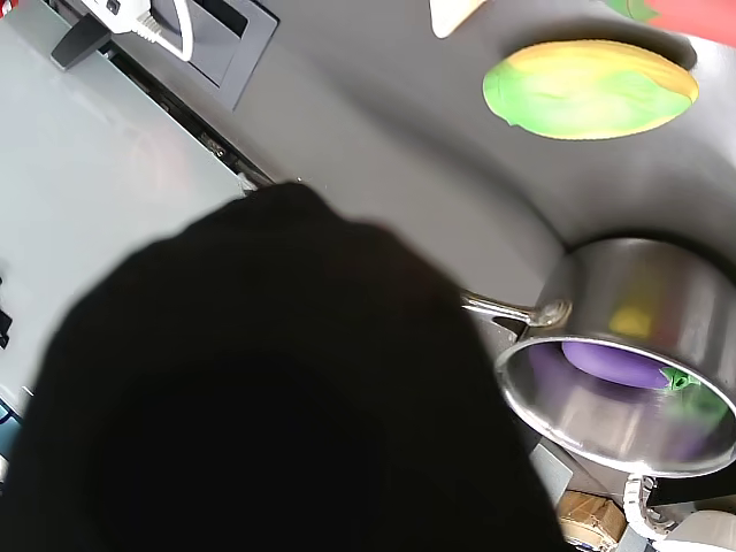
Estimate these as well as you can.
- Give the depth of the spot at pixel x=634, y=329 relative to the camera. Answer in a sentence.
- Looking through the camera, the spot at pixel x=634, y=329 is about 24.2 cm away.
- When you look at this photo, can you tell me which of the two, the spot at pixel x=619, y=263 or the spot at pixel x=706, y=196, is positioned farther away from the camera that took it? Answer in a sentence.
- In terms of distance to the camera, between the spot at pixel x=619, y=263 and the spot at pixel x=706, y=196 the larger belongs to the spot at pixel x=619, y=263.
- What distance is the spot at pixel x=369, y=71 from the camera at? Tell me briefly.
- The depth of the spot at pixel x=369, y=71 is 33.1 cm.
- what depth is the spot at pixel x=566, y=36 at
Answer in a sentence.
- The z-distance from the camera to the spot at pixel x=566, y=36 is 22.1 cm.
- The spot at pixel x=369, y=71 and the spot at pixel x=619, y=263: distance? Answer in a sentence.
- Going straight from the spot at pixel x=369, y=71 to the spot at pixel x=619, y=263 covers 21.7 cm.
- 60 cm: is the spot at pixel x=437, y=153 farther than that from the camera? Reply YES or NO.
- NO.
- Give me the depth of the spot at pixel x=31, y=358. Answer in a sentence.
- In camera coordinates, the spot at pixel x=31, y=358 has a depth of 40.9 cm.
